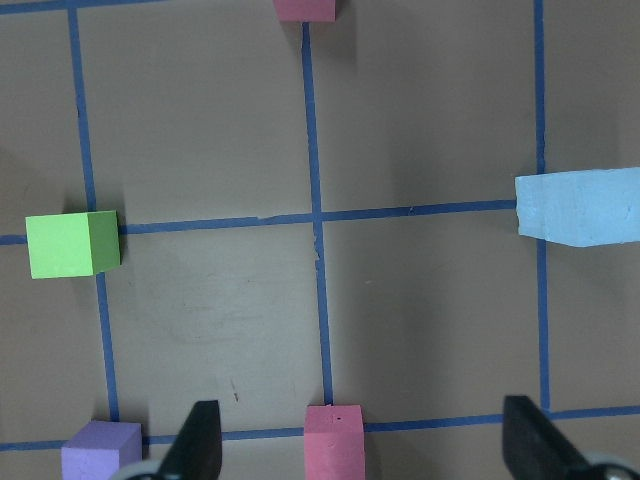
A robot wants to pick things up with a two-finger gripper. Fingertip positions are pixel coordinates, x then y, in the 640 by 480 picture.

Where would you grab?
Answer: [[70, 202], [83, 282]]

